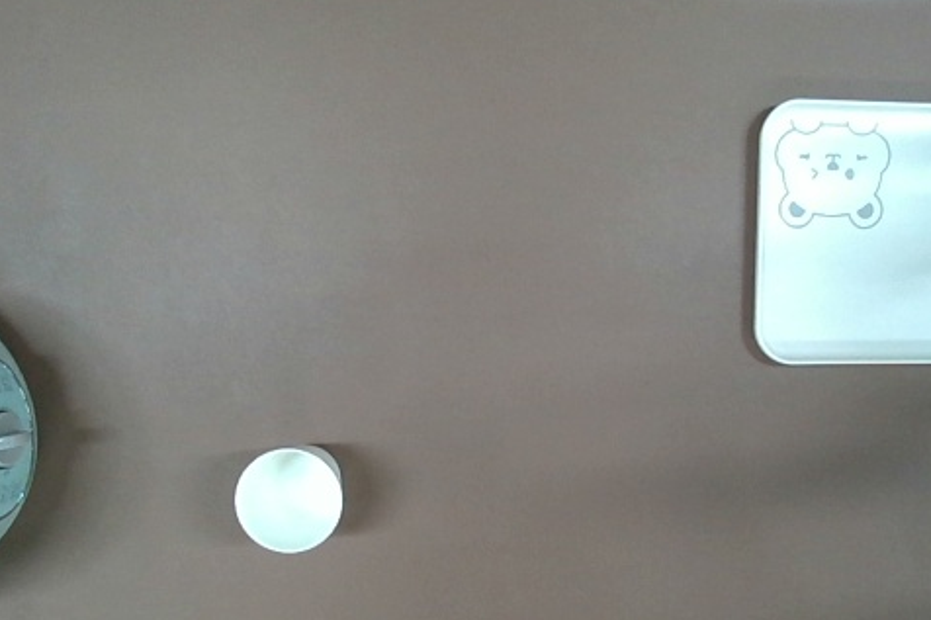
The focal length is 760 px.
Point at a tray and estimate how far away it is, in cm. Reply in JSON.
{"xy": [879, 268], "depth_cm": 65.4}
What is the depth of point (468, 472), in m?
0.643
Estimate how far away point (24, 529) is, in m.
0.616
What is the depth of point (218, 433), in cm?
62.3
